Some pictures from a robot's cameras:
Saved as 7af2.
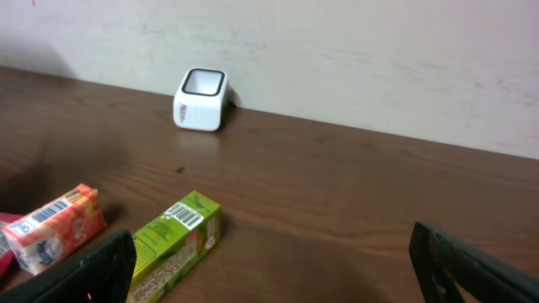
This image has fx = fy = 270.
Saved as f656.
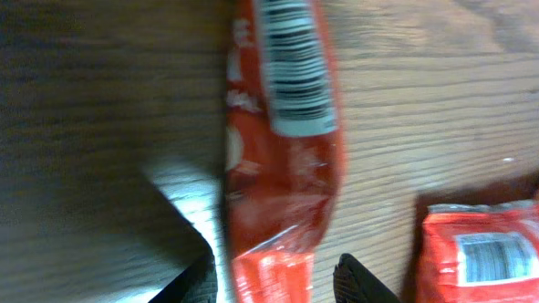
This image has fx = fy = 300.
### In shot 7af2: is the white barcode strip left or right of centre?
left

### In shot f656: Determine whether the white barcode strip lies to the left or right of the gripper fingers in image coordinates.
right

